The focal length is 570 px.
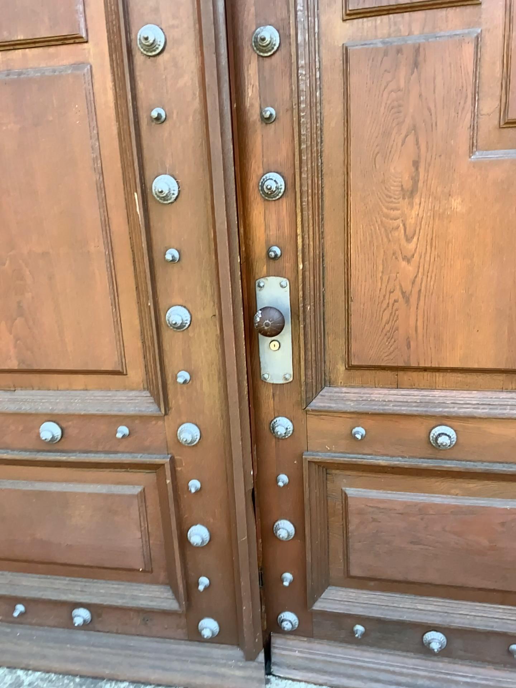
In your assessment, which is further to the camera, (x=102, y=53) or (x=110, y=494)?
(x=110, y=494)

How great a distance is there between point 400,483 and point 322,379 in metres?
0.34

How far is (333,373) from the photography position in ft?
4.69

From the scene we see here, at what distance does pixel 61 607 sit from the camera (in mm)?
1694

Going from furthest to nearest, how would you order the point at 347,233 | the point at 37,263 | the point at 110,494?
the point at 110,494
the point at 37,263
the point at 347,233

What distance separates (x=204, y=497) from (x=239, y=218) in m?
0.73

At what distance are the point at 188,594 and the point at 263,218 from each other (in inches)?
41.2

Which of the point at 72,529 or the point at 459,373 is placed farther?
the point at 72,529

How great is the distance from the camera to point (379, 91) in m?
1.23

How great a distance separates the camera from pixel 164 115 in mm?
1267

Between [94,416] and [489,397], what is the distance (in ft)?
3.23

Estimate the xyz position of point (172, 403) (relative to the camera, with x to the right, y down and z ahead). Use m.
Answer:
(-0.22, 0.17, 1.46)

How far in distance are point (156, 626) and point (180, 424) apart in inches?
25.3

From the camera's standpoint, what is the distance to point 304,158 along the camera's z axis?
1291 millimetres

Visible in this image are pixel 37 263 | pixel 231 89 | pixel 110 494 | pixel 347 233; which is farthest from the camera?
pixel 110 494

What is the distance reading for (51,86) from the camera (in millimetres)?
1303

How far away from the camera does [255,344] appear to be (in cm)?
144

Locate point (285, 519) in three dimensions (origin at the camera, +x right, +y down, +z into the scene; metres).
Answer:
(0.08, 0.49, 1.55)

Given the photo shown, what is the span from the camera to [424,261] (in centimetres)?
130

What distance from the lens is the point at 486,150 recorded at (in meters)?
1.21

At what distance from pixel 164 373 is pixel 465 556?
2.94 ft

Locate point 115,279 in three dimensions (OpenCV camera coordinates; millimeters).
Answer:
(-345, -139, 1396)

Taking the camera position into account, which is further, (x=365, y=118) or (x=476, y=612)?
(x=476, y=612)
